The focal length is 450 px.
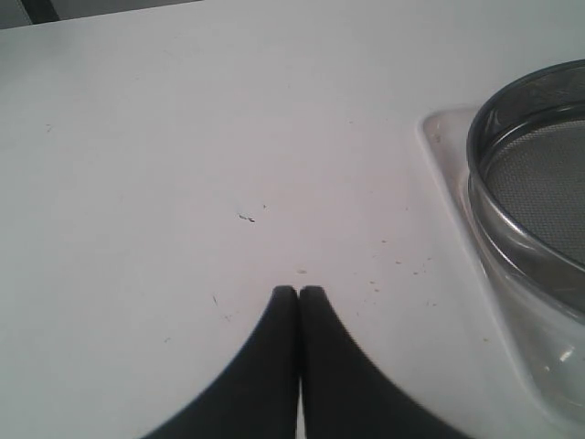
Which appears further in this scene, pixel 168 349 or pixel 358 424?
pixel 168 349

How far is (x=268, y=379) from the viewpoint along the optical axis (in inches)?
2.94

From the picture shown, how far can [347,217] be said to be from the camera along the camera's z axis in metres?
0.309

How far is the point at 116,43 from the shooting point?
57.7 centimetres

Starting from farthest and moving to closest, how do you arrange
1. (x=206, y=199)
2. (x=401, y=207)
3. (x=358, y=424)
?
(x=206, y=199) → (x=401, y=207) → (x=358, y=424)

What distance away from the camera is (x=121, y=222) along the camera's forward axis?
0.330 meters

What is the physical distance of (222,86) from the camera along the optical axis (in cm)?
46.4

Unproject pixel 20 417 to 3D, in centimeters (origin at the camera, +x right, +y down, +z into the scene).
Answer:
(-13.9, 11.2, 23.2)

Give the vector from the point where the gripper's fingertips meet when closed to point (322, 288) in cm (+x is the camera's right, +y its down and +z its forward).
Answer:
(1.7, 2.1, 14.8)

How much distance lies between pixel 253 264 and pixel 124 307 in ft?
0.268

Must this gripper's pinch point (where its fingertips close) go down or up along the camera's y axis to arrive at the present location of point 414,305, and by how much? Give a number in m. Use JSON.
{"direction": "down", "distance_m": 0.028}

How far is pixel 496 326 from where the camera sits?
0.240 metres

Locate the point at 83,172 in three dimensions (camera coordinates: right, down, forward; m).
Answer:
(-0.174, -0.022, 0.381)

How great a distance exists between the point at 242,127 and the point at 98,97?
0.181m

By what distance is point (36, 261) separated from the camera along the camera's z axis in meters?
0.311

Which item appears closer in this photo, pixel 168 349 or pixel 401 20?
pixel 168 349

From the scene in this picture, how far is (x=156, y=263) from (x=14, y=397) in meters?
0.103

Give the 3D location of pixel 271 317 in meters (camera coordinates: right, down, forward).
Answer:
(-0.004, 0.025, 0.097)

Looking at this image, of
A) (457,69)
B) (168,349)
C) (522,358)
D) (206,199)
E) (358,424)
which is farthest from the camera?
(457,69)

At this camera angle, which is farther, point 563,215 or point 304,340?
point 563,215

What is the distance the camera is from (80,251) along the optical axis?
314 mm

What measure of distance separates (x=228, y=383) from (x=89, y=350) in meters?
0.217

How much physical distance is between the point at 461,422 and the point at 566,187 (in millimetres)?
176

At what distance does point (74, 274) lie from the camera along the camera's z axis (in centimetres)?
29.8

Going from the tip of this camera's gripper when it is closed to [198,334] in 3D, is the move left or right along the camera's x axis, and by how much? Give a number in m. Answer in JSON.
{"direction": "left", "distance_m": 0.054}

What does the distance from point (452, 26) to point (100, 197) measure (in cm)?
40.5

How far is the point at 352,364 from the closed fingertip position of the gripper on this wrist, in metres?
0.041
